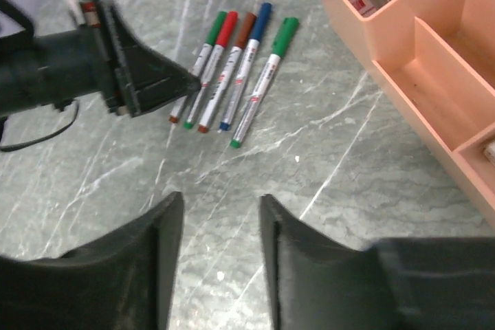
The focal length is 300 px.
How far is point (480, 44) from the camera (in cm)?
19.9
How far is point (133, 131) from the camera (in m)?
0.393
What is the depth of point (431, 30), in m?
0.176
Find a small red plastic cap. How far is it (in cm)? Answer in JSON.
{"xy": [230, 22], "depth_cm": 33.4}
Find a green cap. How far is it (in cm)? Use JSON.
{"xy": [289, 27], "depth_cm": 29.2}
